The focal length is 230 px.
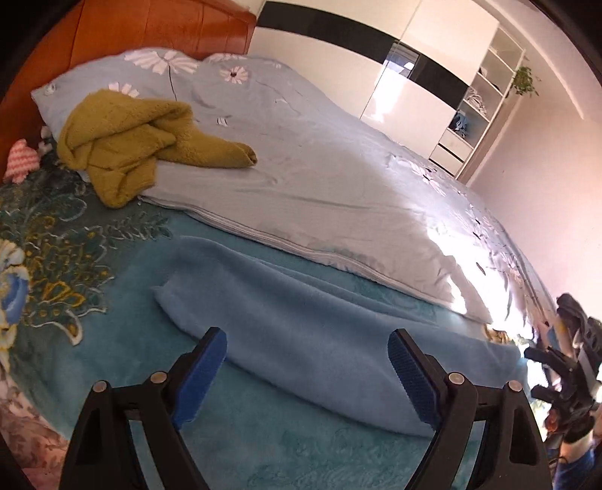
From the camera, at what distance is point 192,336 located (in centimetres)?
17.4

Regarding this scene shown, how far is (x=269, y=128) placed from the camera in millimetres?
564

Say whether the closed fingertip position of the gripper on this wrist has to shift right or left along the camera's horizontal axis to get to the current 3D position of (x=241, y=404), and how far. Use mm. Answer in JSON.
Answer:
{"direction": "left", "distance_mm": 48}

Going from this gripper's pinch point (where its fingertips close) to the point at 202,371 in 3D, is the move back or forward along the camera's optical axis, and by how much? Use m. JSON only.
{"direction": "back", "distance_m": 0.054}

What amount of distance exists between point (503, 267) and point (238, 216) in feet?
2.546

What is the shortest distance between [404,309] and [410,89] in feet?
6.007

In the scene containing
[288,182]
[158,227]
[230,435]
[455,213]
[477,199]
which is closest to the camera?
[230,435]

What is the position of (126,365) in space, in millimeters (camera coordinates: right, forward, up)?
(-142, 130, -79)

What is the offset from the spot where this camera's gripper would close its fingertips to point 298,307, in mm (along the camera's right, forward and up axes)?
(-6, 85, -5)

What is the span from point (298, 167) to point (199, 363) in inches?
17.05

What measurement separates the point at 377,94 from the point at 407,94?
0.245m

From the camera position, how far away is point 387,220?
16.14 inches

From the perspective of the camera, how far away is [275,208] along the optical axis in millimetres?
307

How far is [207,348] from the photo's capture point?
8.4 centimetres

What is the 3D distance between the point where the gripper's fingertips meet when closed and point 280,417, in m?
0.088

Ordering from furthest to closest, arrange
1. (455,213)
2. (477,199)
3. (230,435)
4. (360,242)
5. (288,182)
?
(477,199) → (455,213) → (288,182) → (360,242) → (230,435)

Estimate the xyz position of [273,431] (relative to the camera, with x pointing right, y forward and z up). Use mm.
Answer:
(-24, 143, -126)

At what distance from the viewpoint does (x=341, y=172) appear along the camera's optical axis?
49.9cm

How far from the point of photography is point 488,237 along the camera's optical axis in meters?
0.696

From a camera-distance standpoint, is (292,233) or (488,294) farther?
(488,294)

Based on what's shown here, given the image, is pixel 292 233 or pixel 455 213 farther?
pixel 455 213

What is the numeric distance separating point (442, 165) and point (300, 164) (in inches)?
73.69

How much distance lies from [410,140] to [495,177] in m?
1.945

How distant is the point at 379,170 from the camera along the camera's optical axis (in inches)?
24.84

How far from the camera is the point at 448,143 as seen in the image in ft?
4.970

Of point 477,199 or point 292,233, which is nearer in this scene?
point 292,233

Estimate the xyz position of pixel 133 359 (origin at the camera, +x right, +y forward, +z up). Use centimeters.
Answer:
(-13.7, 13.7, -7.5)
